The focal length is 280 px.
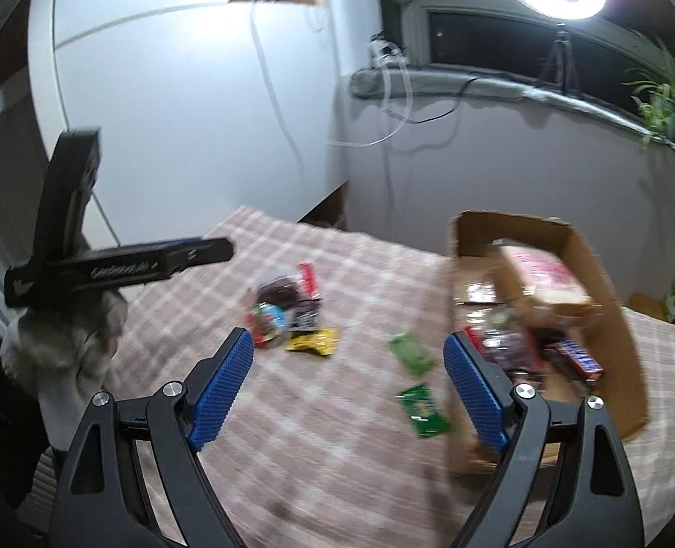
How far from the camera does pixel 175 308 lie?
0.303 meters

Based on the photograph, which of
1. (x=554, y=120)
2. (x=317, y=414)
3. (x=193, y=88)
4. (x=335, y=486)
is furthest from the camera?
(x=554, y=120)

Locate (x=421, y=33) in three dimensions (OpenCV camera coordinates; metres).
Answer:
(0.376, -1.091, 0.866)

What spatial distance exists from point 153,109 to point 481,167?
25.70 inches

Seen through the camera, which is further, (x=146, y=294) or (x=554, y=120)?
(x=554, y=120)

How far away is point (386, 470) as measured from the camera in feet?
0.531

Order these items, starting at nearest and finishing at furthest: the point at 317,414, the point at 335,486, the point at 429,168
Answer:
the point at 335,486 < the point at 317,414 < the point at 429,168

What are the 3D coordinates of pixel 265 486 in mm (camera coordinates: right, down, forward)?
(-55, 159, 157)

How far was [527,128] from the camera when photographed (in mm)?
425

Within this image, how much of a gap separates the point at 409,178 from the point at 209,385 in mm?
699

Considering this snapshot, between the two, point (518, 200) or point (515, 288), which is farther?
point (518, 200)

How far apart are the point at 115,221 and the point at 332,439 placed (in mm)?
370

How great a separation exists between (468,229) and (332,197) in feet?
1.920

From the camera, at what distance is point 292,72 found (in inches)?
18.00

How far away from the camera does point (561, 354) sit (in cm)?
17.5

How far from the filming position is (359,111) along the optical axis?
618 millimetres

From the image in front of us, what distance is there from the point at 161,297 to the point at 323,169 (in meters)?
0.500

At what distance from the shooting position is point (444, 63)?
3.133 ft

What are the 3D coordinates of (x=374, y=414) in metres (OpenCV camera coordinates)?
(0.028, 0.111, 0.197)

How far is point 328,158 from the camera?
671 millimetres

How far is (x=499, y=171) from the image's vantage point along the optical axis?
0.526m

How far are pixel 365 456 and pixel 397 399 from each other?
0.054m

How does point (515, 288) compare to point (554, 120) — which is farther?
point (554, 120)
